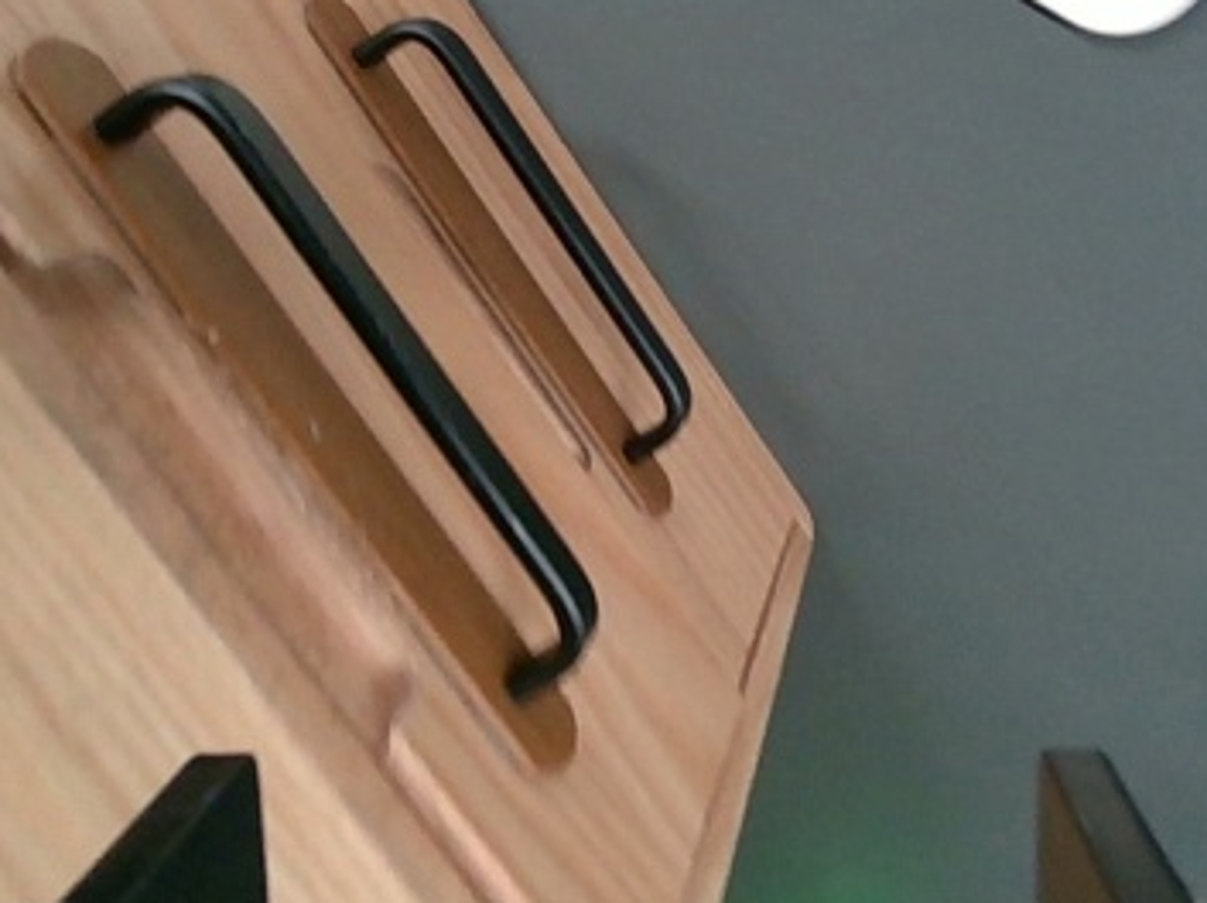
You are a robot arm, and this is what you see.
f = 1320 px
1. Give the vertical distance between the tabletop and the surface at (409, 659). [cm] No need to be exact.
About 30 centimetres.
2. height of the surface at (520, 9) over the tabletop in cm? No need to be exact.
About 0 centimetres.
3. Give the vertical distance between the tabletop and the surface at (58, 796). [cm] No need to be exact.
About 34 centimetres.
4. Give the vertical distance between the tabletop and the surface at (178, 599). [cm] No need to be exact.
About 34 centimetres.
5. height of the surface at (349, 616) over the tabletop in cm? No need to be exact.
About 30 centimetres.
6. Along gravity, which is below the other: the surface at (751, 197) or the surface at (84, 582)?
The surface at (751, 197).
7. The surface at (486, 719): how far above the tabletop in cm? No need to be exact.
About 29 centimetres.
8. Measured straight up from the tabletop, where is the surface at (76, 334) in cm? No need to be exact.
About 31 centimetres.
